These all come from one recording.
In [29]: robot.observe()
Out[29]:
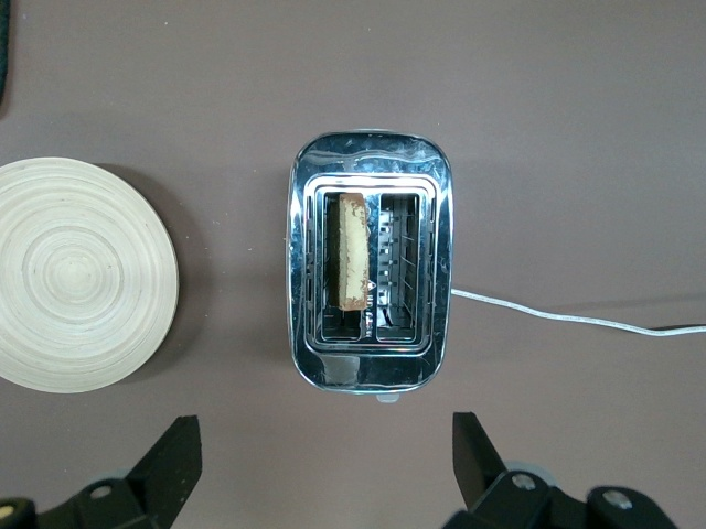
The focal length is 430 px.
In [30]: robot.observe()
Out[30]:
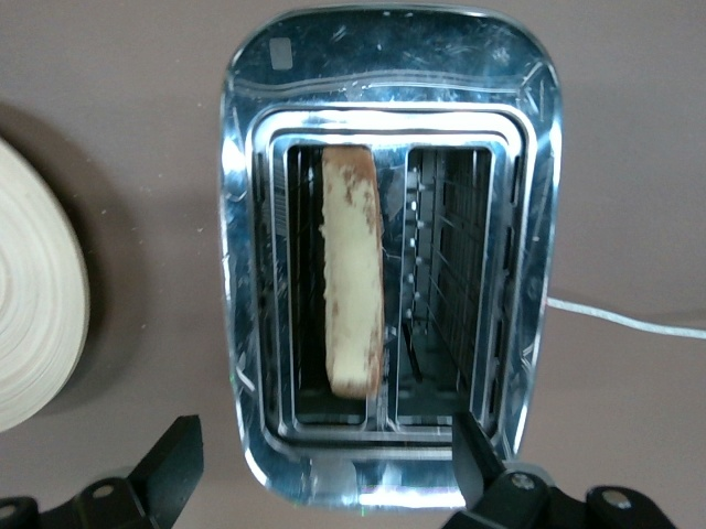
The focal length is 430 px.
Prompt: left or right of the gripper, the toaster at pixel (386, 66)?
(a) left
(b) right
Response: (b) right

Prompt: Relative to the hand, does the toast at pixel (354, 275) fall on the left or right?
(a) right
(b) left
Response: (a) right

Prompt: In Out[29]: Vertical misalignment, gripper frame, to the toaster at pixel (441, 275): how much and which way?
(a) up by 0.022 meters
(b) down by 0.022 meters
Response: (a) up by 0.022 meters

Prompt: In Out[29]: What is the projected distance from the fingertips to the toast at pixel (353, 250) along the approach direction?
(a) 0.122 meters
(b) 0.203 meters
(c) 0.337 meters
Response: (b) 0.203 meters

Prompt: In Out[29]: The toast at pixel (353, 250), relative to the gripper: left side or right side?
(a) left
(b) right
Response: (b) right

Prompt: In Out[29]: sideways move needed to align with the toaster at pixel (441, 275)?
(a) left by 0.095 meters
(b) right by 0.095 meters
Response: (b) right by 0.095 meters

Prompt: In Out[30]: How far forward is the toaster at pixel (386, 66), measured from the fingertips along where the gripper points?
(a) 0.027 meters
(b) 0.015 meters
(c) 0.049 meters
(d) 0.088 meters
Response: (a) 0.027 meters

